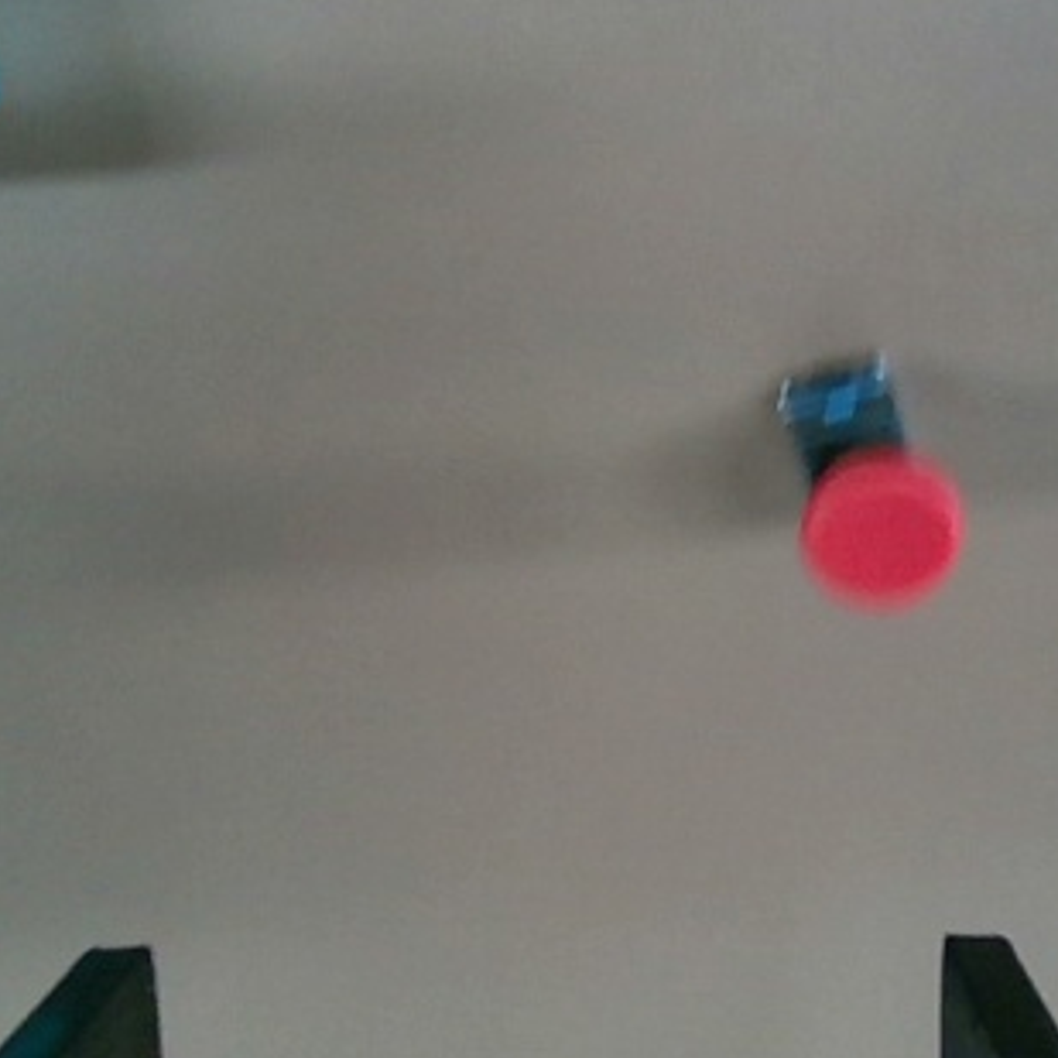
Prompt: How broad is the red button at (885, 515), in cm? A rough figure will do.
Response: 4 centimetres

